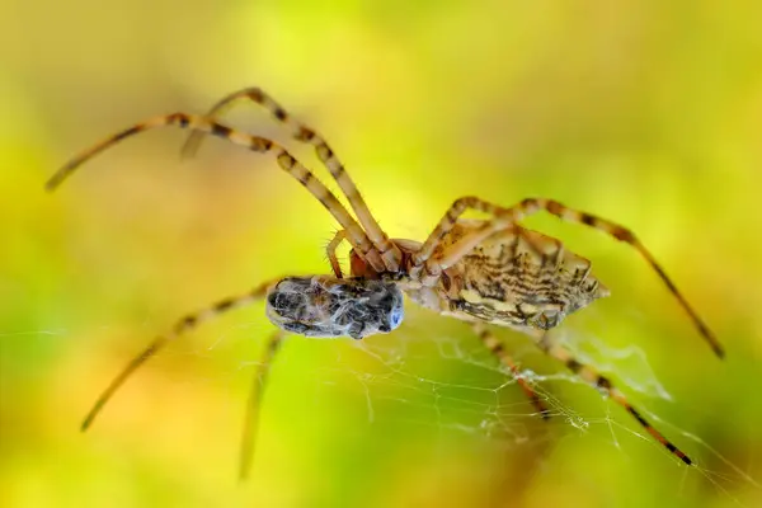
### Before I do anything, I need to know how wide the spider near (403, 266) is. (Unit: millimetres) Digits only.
27

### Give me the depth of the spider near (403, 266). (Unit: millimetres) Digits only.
95

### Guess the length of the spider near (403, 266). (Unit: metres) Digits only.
0.053

